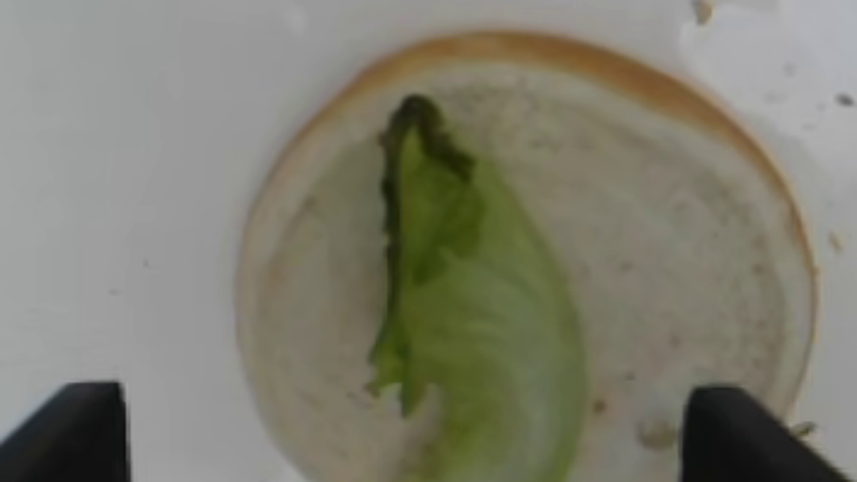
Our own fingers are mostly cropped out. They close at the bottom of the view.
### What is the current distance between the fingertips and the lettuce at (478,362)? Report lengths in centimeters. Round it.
7

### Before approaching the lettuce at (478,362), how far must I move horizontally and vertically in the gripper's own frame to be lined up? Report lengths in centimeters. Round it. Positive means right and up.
[1, -3]

